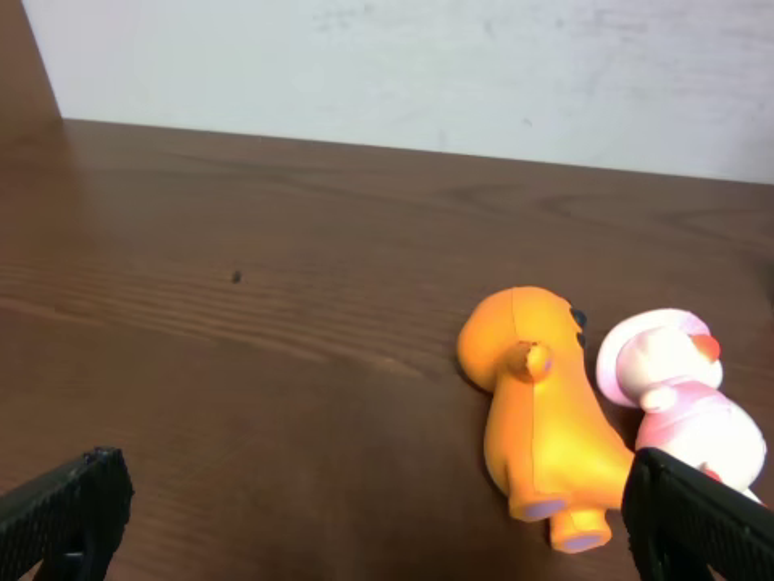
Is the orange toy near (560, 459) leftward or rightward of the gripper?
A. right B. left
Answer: A.
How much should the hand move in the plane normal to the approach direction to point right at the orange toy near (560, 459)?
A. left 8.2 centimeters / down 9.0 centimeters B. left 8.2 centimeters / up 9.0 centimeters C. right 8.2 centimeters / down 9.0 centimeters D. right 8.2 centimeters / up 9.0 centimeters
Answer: C.
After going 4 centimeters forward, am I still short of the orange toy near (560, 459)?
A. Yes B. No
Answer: A.
